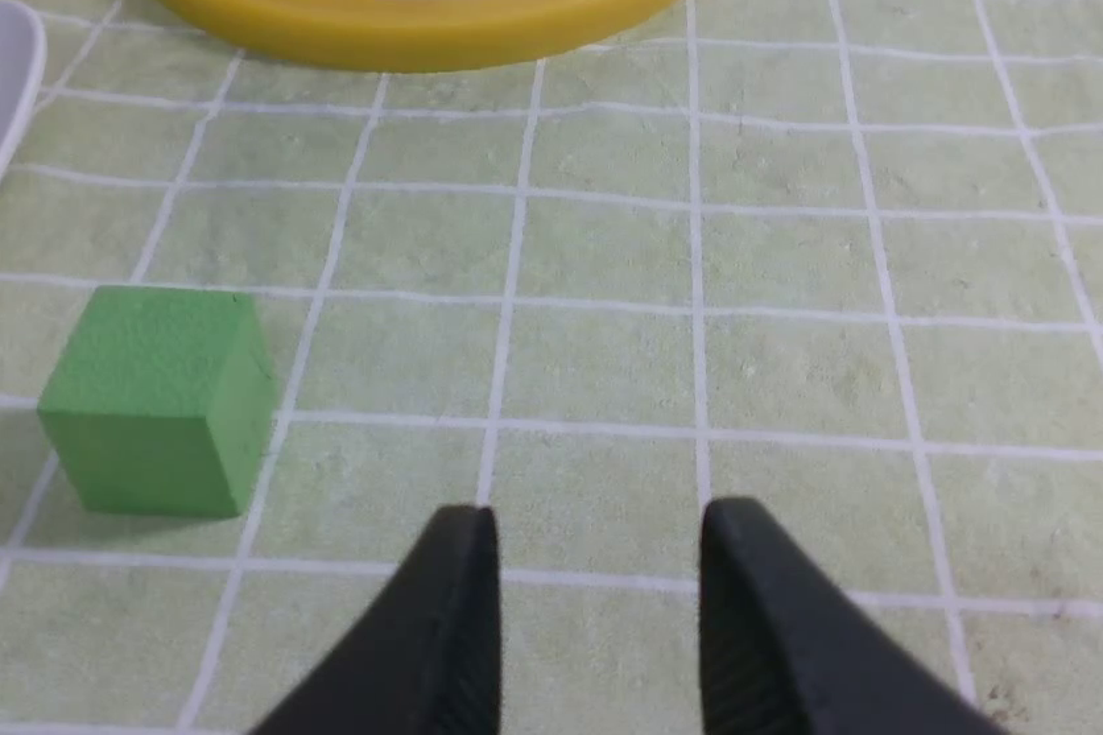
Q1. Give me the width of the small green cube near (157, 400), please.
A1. Maybe 52 mm.

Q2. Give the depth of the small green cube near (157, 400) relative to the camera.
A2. 238 mm, roughly.

